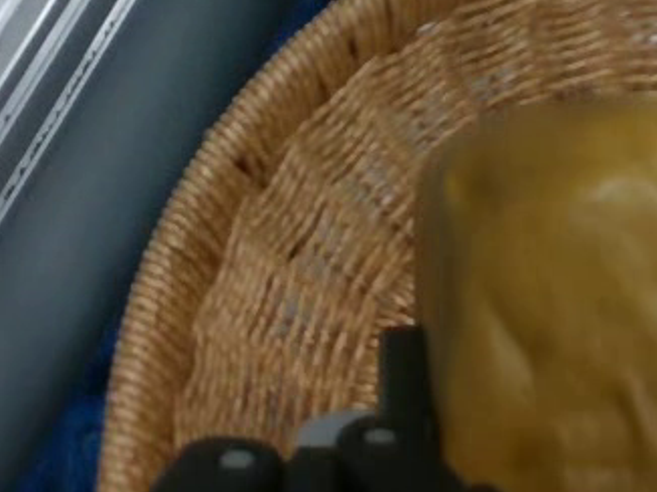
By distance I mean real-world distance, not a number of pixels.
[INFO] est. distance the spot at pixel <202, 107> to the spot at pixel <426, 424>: 18.7in
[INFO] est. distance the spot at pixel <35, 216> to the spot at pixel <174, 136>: 3.7in
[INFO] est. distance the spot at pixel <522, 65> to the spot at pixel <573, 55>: 0.6in
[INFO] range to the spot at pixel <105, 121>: 21.0in
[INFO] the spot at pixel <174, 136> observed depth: 23.3in
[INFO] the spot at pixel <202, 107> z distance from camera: 23.8in
